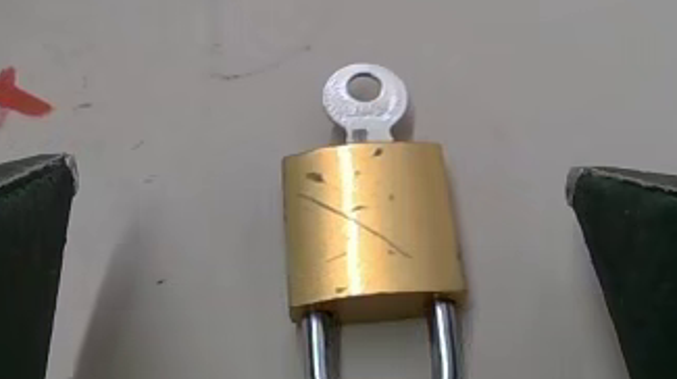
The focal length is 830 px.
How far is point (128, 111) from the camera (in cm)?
12.7
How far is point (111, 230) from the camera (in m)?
0.116
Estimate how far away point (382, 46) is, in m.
0.130
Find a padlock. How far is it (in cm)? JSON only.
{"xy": [367, 207], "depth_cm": 10.6}
